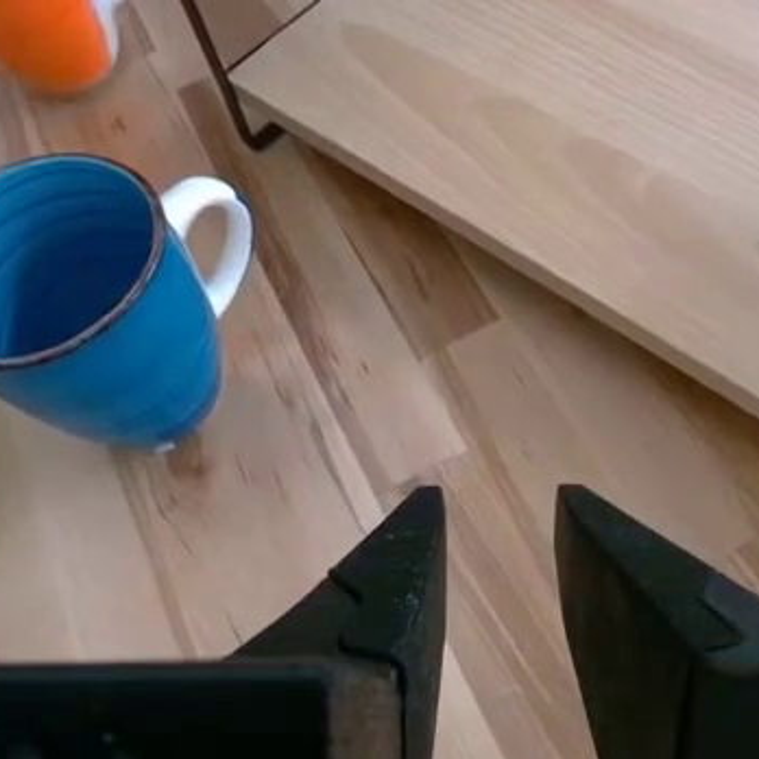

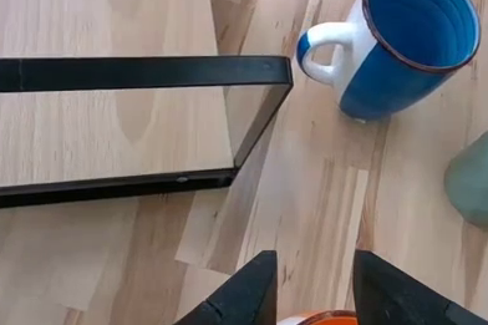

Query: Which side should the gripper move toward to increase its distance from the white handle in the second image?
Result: Left.
